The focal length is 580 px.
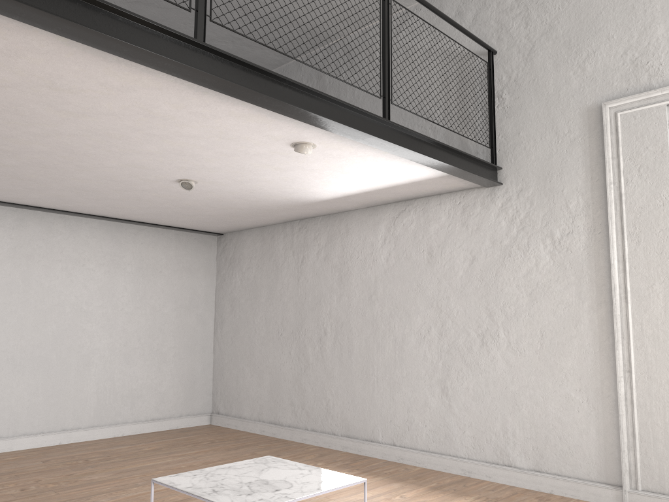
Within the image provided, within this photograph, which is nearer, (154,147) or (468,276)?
(154,147)

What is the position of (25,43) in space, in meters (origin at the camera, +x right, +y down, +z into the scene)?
(-1.36, -0.93, 2.54)

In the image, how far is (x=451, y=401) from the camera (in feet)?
16.6

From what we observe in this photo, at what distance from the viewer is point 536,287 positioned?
4.63 metres

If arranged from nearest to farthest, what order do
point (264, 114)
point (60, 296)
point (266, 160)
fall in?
point (264, 114) → point (266, 160) → point (60, 296)

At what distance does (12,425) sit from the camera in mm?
5800

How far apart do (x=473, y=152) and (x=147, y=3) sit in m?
3.55

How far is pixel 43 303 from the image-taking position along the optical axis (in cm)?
611

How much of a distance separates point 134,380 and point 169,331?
0.71 m

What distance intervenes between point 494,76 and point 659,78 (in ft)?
4.41

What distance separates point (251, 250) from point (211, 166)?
2.85 metres

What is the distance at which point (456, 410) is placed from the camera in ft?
16.5

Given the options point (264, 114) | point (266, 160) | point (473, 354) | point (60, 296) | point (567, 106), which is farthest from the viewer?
point (60, 296)

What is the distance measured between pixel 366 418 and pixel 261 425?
1.61 m

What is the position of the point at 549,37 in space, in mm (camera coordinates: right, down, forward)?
(1764, -1795, 4763)

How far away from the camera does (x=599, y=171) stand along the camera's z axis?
14.4ft

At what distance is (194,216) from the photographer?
6447mm

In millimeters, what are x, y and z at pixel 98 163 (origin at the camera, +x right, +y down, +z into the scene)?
(-1790, -704, 4390)

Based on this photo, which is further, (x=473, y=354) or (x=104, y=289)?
(x=104, y=289)

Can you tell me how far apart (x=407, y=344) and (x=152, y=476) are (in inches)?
98.3

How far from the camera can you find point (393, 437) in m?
5.46

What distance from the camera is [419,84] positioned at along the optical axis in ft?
18.5

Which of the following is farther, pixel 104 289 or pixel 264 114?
pixel 104 289
